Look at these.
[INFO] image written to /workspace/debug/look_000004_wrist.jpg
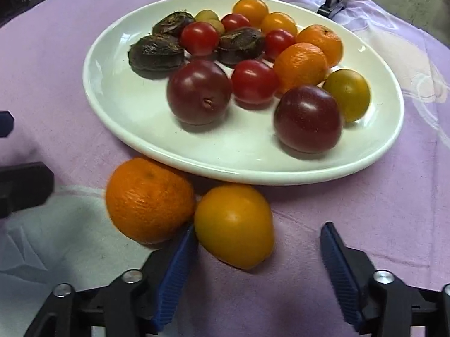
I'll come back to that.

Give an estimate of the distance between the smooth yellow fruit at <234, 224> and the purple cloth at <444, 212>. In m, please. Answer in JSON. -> {"value_m": 0.164}
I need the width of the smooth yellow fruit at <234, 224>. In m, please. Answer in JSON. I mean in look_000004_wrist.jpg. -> {"value_m": 0.036}
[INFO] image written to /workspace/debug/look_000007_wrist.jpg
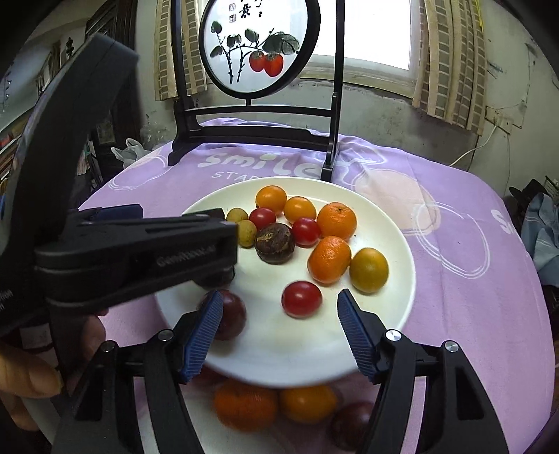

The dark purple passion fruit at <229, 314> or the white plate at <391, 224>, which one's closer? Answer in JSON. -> {"value": "dark purple passion fruit"}
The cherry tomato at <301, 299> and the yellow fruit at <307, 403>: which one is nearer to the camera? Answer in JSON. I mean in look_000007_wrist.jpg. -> {"value": "yellow fruit"}
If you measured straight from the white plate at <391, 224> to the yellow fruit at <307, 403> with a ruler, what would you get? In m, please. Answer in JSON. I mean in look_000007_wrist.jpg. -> {"value_m": 0.199}
